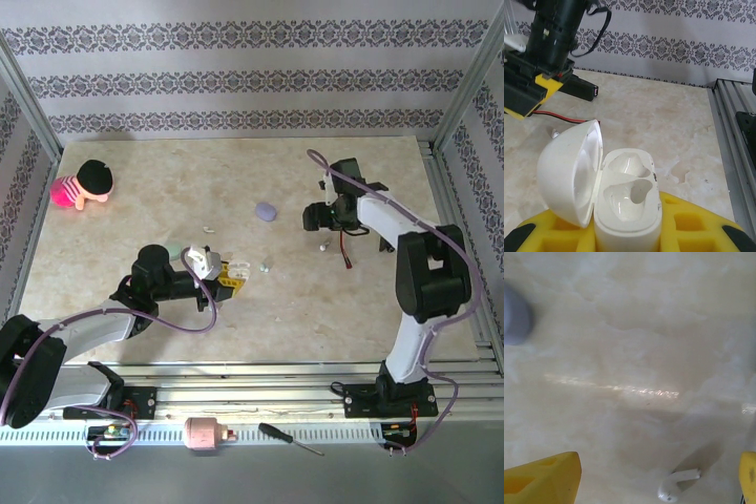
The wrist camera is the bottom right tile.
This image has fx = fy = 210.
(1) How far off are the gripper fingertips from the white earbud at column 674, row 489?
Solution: 71 mm
